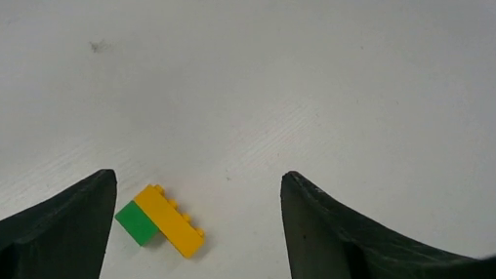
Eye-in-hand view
- Would you say the yellow lego at (186, 238) is narrower than 0.8 centimeters? True or false?
- false
- So if the green brick at (134, 220) were to go to where the yellow lego at (186, 238) is, what's that move in the camera's left/right, up/down and forward/back? I need it in centimetres.
- 4 centimeters to the right, 1 centimeter down and 0 centimeters back
